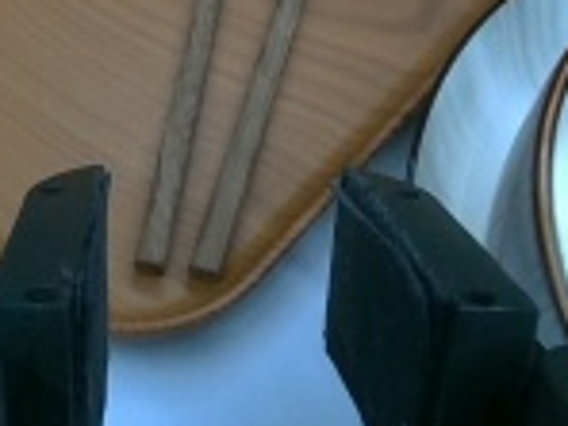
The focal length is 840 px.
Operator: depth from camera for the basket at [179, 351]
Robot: not in the image
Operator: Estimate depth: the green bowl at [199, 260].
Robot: not found
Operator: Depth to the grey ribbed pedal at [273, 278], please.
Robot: not in this picture
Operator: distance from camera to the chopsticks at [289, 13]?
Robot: about 216 mm
